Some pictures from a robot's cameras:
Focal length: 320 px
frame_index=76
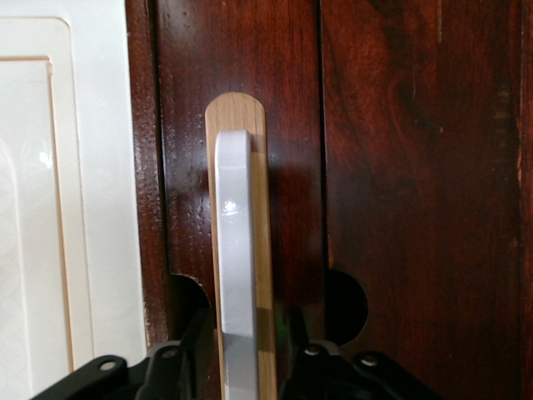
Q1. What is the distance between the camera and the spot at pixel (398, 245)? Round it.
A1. ~16 cm

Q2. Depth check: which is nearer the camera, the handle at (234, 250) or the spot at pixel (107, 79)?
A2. The handle at (234, 250)

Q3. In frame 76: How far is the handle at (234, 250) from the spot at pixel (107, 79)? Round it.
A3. ~11 cm

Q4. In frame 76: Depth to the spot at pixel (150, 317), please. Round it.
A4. ~17 cm

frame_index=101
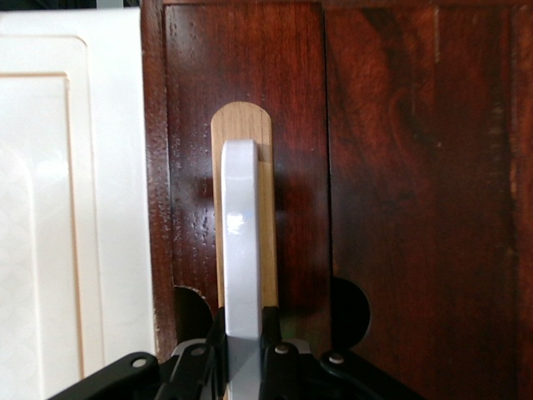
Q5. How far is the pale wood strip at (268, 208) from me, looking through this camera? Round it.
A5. ~16 cm

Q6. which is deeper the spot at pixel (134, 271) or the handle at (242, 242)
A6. The spot at pixel (134, 271)

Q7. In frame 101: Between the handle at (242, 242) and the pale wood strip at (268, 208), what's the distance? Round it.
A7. ~3 cm

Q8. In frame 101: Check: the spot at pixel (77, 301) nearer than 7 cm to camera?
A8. No

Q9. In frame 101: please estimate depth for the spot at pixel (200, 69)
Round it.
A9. ~16 cm

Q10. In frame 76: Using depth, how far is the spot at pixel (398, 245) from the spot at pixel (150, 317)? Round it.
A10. ~13 cm

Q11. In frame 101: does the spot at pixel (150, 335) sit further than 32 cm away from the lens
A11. No

